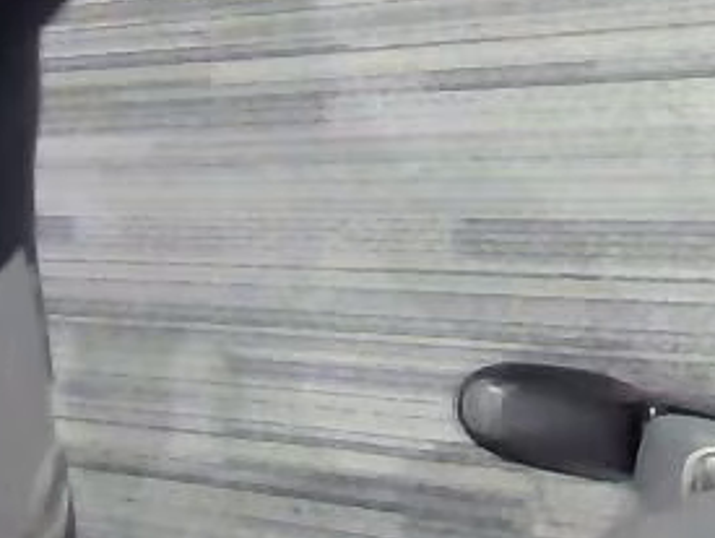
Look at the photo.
quick q: the spot at <71, 167> under 0.5m from the cam? Return a boolean.

False

So how far away from us is the spot at <565, 323> in this picture?

0.622m.

At what distance from the camera does the spot at <451, 320> appear?

0.639m.

